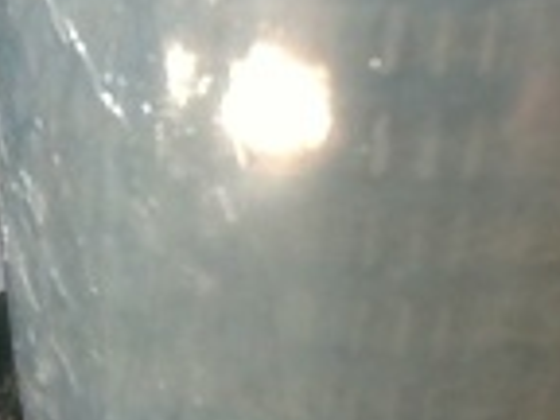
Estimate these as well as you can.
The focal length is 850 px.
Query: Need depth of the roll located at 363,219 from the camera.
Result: 50 mm.
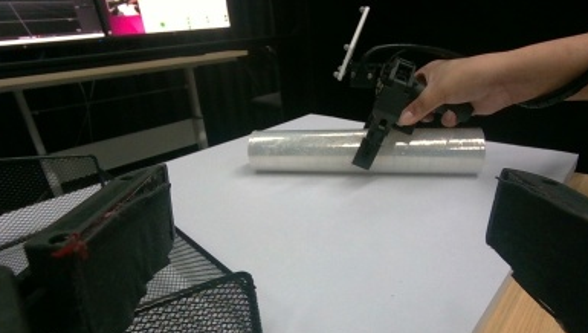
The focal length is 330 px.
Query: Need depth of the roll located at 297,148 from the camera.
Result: 456 mm.
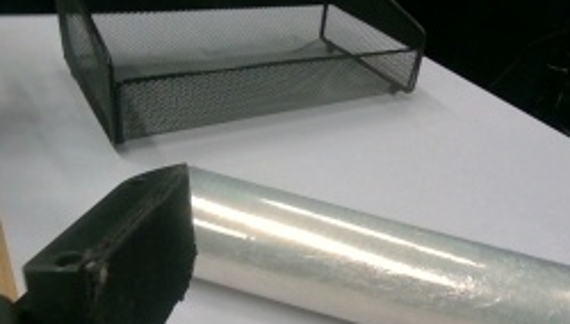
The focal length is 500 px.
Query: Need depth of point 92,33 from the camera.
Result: 373 mm.
